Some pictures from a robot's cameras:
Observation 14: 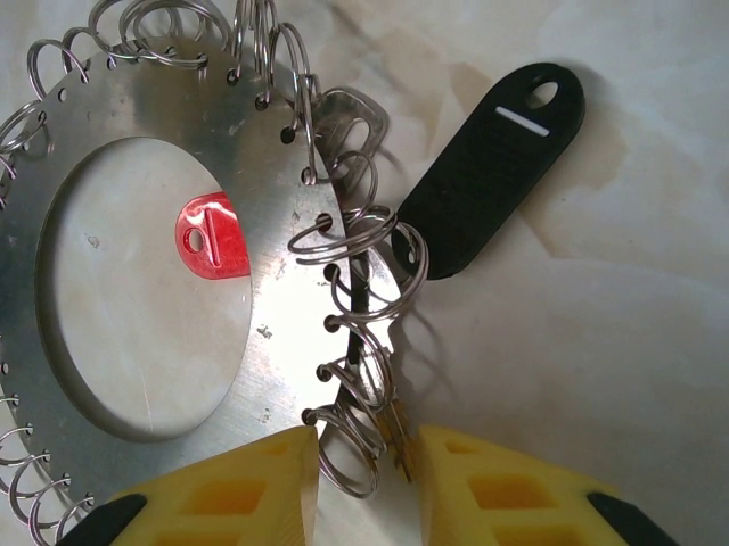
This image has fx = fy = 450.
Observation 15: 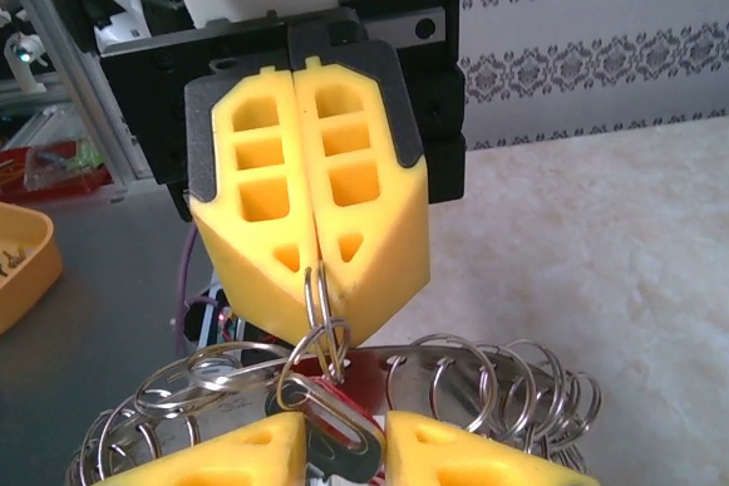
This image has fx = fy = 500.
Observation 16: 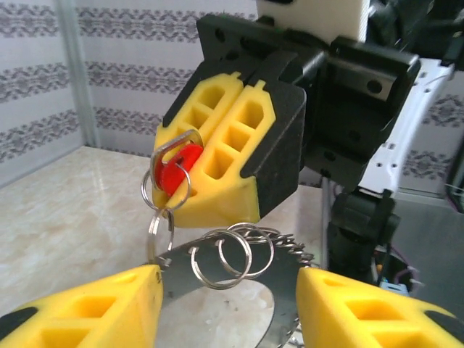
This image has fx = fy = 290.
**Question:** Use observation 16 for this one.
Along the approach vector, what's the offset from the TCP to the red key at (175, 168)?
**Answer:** about 0.028 meters

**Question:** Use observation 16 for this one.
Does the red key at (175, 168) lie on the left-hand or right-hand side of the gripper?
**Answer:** left

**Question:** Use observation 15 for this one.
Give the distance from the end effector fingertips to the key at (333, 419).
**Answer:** about 0.005 meters

